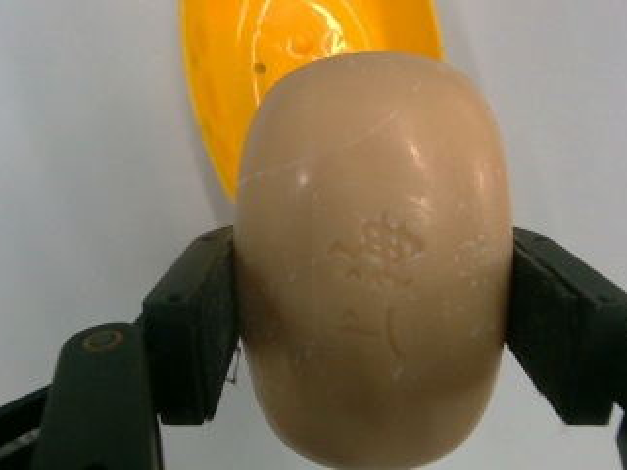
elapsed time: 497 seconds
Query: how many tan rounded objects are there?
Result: just one
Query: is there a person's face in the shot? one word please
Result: no
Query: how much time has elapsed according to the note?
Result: the elapsed time is 497 seconds.
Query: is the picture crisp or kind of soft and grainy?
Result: a bit soft and grainy
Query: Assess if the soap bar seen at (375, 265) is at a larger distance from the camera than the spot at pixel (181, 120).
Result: Nope
